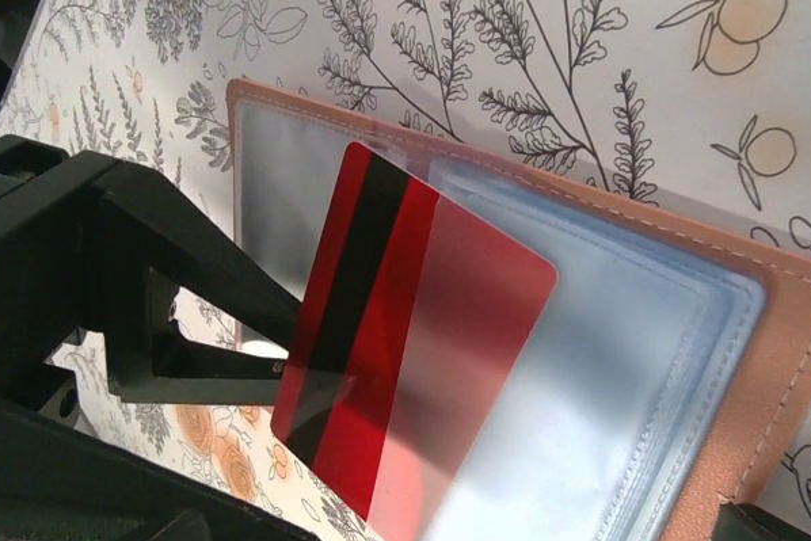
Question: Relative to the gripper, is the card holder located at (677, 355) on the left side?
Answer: No

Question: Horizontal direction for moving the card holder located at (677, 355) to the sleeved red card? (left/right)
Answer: Left

